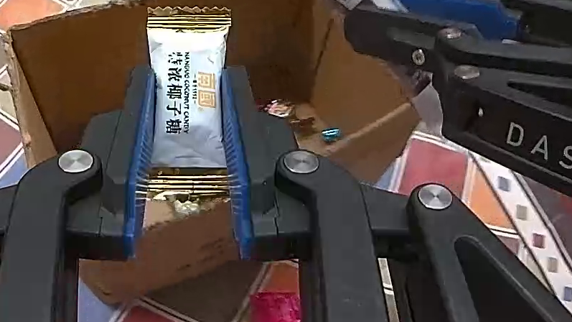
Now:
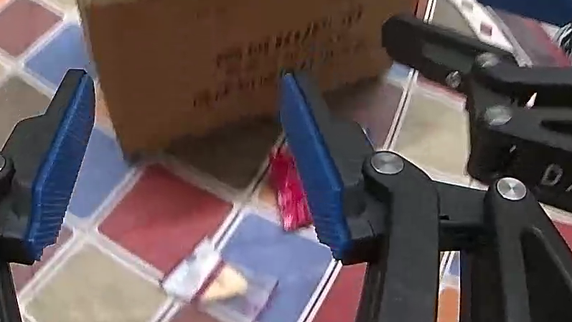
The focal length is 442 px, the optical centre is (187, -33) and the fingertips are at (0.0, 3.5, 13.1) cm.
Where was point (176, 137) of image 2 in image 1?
[153, 287]
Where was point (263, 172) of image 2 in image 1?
[244, 311]
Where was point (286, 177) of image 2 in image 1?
[269, 318]
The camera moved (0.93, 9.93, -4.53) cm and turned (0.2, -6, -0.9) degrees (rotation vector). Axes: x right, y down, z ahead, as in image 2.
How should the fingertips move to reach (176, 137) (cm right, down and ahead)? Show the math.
Match in image 1: (153, 287)
Lens distortion: too large to triangulate
Estimated depth ≈ 28.4 cm
Right of the camera ≈ -0.7 cm
Down from the camera ≈ 11.5 cm
From the fingertips = (right, down, depth) - fingertips = (-0.7, 11.5, 28.4) - (0.0, 3.5, 13.1) = (-0.7, 8.0, 15.3) cm
Would closing now pinch that exact spot? no
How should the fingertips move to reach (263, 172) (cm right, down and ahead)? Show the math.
Match in image 1: (244, 311)
Lens distortion: too large to triangulate
Estimated depth ≈ 27.9 cm
Right of the camera ≈ 5.3 cm
Down from the camera ≈ 14.1 cm
From the fingertips = (right, down, depth) - fingertips = (5.3, 14.1, 27.9) - (0.0, 3.5, 13.1) = (5.3, 10.6, 14.8) cm
Would closing now pinch that exact spot? no
